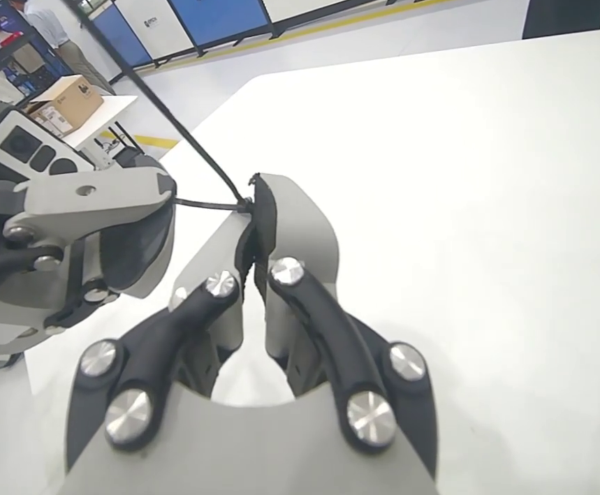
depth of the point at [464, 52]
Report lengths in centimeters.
36.7 cm
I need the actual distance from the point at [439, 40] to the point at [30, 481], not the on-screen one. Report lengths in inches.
101.8 in
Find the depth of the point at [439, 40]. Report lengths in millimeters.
1541 mm
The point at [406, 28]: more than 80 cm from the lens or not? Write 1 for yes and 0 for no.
1
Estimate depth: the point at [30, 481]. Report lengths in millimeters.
1165 mm
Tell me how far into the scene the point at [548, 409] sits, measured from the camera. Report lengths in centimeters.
17.4 cm
